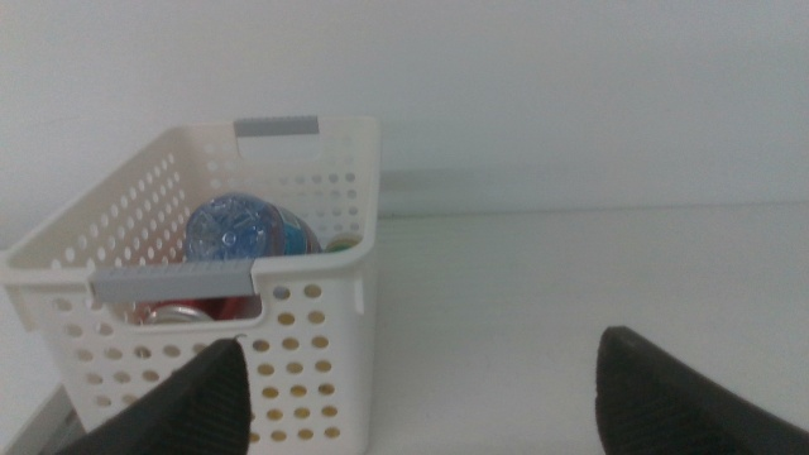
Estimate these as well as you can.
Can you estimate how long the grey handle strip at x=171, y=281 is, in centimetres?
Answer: around 7.1 centimetres
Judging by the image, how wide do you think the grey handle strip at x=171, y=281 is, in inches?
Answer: around 0.6 inches
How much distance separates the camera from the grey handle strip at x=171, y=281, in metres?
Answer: around 0.252 metres
